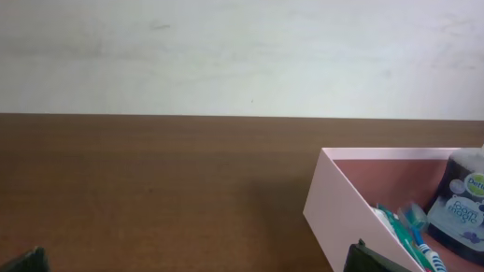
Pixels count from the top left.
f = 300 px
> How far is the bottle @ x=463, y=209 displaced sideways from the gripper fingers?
Close to 26.5 centimeters to the right.
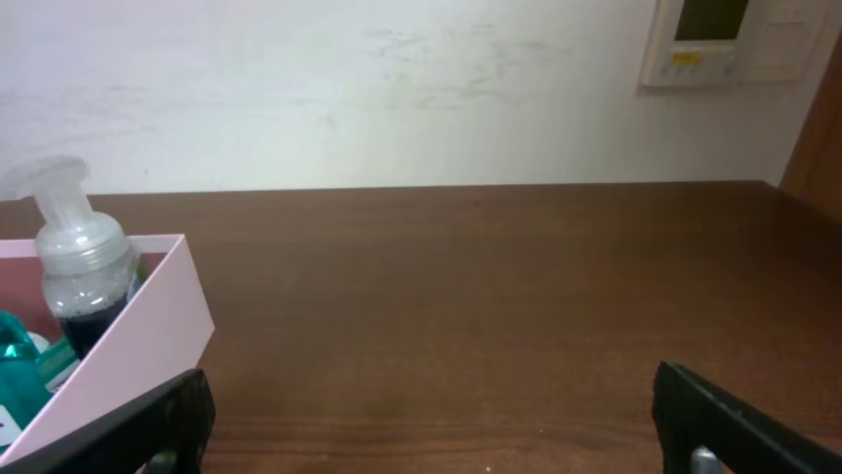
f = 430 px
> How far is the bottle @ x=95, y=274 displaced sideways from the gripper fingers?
Close to 19.5 centimeters to the left.
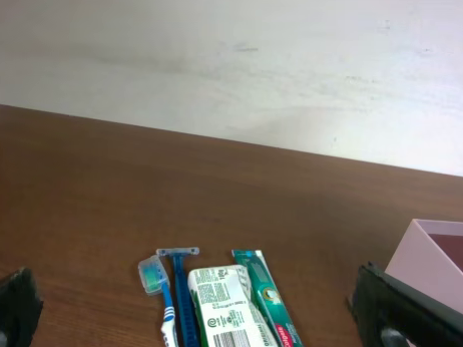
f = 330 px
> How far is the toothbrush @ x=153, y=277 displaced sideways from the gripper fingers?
Close to 4.0 centimeters to the left.
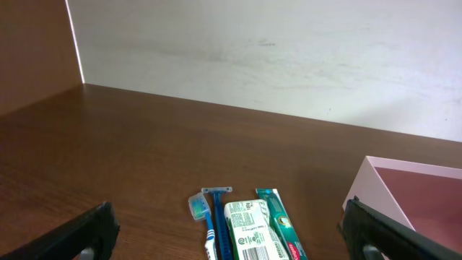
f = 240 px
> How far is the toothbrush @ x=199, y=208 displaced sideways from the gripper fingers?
Close to 4.1 centimeters to the left.
